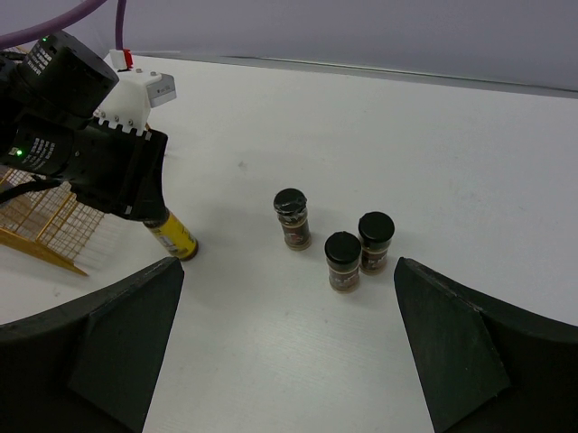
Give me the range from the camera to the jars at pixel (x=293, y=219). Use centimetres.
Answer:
44.7cm
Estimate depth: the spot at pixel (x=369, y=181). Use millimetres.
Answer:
564mm
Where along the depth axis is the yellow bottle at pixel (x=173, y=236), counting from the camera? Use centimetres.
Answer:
48.2cm
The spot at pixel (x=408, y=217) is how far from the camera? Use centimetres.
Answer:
52.1cm
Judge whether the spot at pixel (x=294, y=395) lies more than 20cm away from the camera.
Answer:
yes
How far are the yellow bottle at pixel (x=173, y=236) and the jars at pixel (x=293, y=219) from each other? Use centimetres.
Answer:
16.7cm
